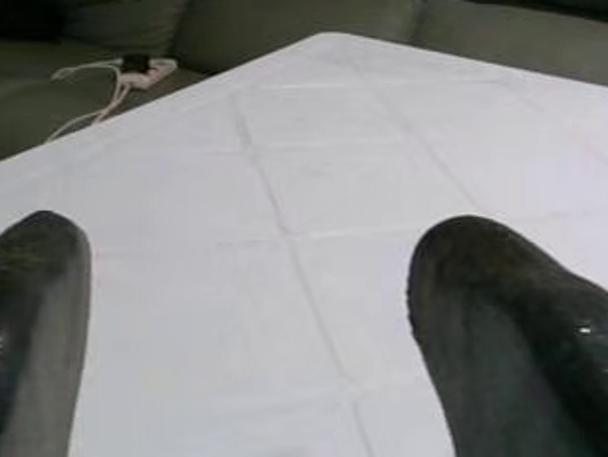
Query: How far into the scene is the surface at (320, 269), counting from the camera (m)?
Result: Roughly 0.368 meters.
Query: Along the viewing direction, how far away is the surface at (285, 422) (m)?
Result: Roughly 0.276 meters.
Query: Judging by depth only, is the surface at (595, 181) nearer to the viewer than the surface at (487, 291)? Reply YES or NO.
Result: NO.
